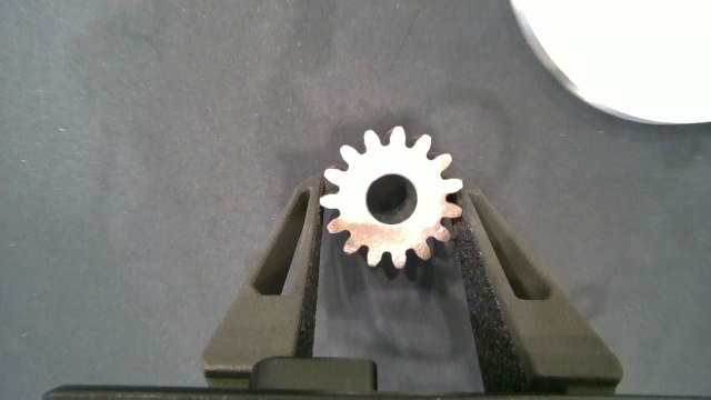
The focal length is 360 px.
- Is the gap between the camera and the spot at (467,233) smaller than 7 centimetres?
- No
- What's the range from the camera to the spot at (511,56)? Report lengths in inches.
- Roughly 5.3 inches
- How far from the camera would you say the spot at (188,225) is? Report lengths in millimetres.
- Roughly 140 millimetres
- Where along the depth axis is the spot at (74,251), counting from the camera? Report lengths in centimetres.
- Roughly 14.0 centimetres
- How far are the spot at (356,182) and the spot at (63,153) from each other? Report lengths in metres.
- Roughly 0.114 metres
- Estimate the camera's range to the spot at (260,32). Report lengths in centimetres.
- Roughly 13.2 centimetres
